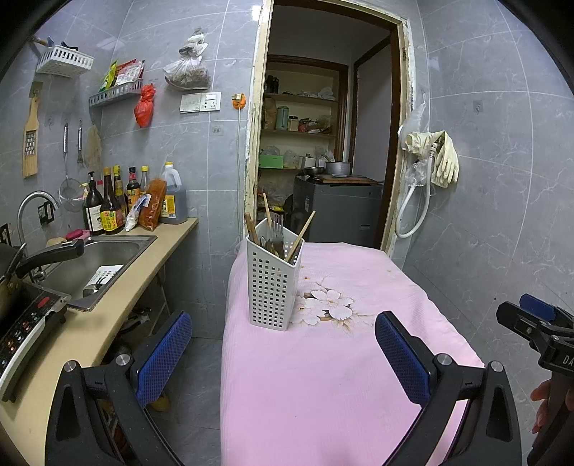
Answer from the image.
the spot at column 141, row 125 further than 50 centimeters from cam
Yes
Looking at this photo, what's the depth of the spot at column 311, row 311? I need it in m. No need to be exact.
Roughly 0.43 meters
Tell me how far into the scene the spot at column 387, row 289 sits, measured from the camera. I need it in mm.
Roughly 513 millimeters
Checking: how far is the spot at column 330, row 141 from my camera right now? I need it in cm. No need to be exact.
Roughly 205 centimeters
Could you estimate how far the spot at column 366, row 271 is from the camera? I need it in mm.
Roughly 595 millimeters
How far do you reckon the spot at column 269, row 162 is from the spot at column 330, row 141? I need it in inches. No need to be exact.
Roughly 28 inches
